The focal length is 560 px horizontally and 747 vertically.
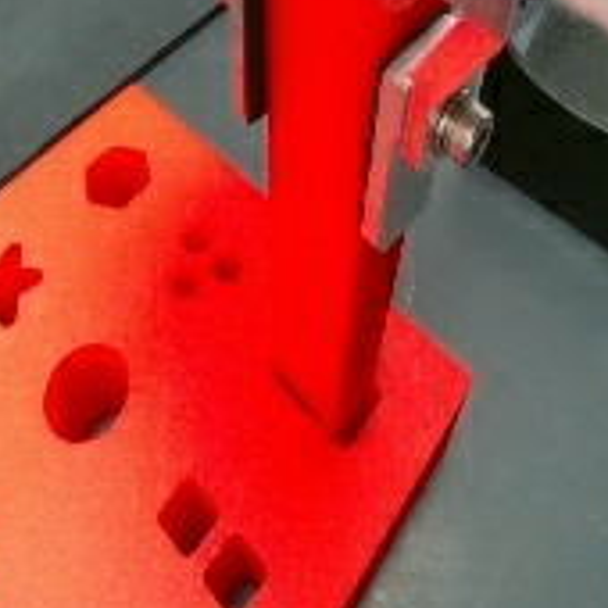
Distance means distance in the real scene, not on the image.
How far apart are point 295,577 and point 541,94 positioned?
0.24 meters

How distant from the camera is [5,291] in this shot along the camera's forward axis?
27.7cm

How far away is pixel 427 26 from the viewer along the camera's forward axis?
0.371 ft

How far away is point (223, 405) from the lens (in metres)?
0.24

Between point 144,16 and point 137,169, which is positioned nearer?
point 137,169

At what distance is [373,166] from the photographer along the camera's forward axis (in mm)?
130

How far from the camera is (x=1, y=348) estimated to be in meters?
0.25

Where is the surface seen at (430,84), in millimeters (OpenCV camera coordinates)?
(24, -32, 106)

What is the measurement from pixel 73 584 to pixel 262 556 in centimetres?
7.0

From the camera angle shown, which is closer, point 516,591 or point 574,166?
point 516,591

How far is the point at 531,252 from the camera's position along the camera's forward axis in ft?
1.12

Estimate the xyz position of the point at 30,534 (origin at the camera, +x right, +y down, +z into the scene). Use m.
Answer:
(-0.105, 0.066, 0.214)

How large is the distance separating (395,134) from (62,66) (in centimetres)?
32.6

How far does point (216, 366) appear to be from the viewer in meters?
0.25

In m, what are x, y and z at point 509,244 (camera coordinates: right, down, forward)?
(0.125, -0.027, 0.342)

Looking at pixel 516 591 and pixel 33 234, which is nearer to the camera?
pixel 516 591

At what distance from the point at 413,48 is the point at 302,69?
34 millimetres

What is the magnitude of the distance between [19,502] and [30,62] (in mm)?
236

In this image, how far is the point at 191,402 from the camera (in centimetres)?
23.9

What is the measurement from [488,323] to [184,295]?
0.17m

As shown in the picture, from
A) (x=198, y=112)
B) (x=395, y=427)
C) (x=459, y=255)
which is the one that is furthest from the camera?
(x=198, y=112)

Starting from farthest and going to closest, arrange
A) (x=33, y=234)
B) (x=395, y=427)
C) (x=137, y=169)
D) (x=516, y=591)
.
1. (x=137, y=169)
2. (x=33, y=234)
3. (x=516, y=591)
4. (x=395, y=427)

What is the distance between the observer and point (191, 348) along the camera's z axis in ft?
0.82
